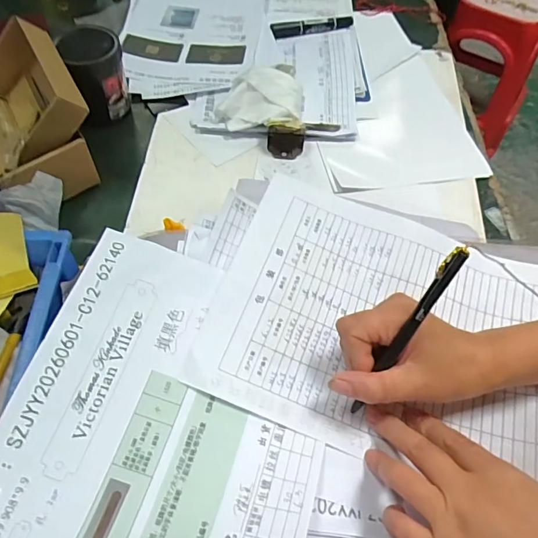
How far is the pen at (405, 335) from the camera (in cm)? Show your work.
Opposite edges: (468, 257), (352, 403)
Actual size across the line of sight: about 12.2 cm
Size in the image = sqrt((468 - 352)^2 + (403 - 257)^2) = 186 px
Focal length: about 460 px
Depth = focal length * actual size / size in the image = 460 * 12.2 / 186 = 30.2 cm
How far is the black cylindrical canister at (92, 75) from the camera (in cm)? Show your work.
Opposite edges: (78, 25), (122, 118)
Actual size across the line of sight: about 13.2 cm
Size in the image = sqrt((122 - 78)^2 + (118 - 25)^2) = 103 px
Depth = focal length * actual size / size in the image = 460 * 13.2 / 103 = 59.0 cm
